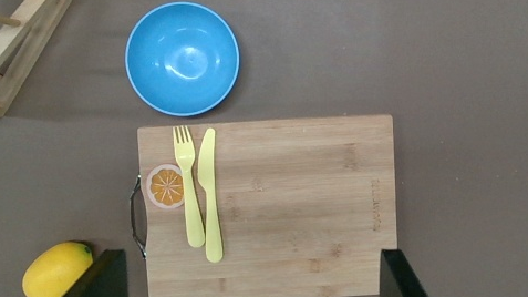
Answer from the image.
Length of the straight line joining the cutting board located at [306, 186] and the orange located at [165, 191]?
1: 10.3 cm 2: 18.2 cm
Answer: 2
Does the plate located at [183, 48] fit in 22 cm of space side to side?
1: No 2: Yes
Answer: 2
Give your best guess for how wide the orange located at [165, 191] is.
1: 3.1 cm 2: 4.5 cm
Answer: 2
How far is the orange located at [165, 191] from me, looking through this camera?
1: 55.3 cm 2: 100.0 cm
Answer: 1
